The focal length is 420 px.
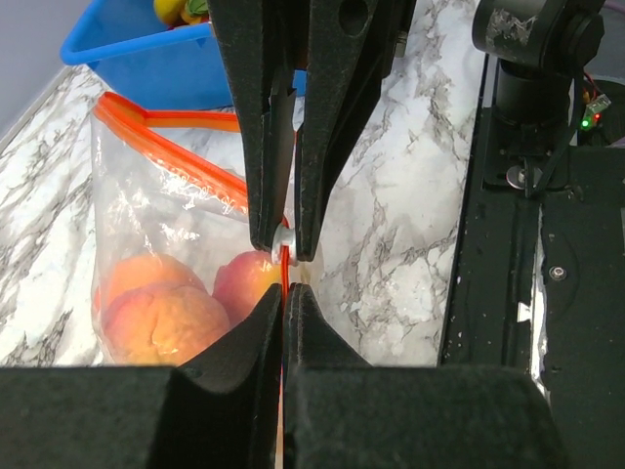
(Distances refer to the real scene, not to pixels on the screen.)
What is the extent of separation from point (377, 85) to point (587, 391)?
0.848 feet

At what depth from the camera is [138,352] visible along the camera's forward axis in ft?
0.69

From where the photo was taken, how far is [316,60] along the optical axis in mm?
119

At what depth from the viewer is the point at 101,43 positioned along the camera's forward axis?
0.56 metres

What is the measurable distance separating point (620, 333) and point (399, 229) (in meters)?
0.18

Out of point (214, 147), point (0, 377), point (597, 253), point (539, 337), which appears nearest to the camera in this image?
point (0, 377)

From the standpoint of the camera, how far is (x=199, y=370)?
7.5 cm

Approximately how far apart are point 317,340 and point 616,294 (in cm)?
31.4

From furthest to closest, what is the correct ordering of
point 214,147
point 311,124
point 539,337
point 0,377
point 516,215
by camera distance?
point 214,147 → point 516,215 → point 539,337 → point 311,124 → point 0,377

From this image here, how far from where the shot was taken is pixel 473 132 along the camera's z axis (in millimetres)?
438

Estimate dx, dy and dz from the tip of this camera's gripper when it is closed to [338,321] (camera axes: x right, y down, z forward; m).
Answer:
(0.031, 0.054, 0.213)

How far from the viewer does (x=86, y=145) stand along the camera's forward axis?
2.019ft

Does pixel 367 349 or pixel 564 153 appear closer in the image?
pixel 367 349

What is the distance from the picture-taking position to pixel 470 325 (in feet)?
1.09

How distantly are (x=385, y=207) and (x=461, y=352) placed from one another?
15.4 centimetres

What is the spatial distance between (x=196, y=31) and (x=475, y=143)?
313mm

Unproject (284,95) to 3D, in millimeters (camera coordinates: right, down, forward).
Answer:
(-9, -45, 137)

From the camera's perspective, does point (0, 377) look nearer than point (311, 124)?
Yes

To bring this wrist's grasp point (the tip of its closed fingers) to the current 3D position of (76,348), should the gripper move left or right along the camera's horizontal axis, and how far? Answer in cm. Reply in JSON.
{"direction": "left", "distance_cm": 22.8}

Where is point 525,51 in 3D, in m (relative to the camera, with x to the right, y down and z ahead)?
(0.164, -0.141, 0.326)

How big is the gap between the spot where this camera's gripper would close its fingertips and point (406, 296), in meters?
0.23

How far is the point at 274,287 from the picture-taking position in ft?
0.46

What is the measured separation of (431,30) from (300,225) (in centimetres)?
50.7

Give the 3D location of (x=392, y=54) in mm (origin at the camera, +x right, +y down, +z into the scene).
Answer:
(29, -66, 156)

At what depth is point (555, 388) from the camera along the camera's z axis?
0.948ft

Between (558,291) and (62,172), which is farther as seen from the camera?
(62,172)

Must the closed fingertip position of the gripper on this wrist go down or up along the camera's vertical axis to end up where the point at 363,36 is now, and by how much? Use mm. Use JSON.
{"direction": "up", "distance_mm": 73}
